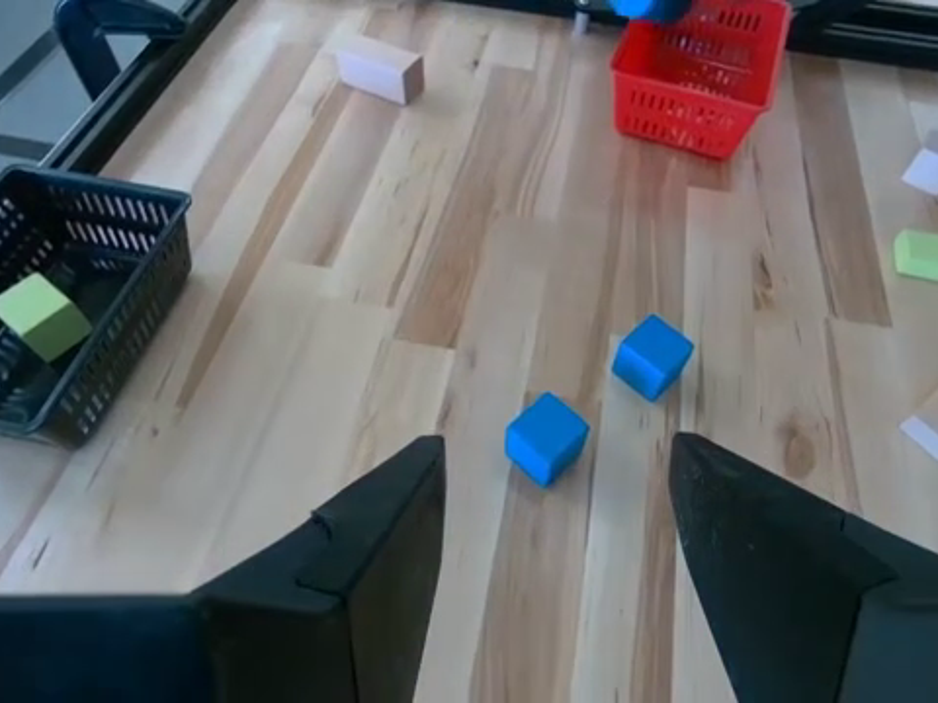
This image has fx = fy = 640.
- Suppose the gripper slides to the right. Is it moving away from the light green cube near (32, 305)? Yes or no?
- Yes.
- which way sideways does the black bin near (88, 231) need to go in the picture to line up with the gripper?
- Right.
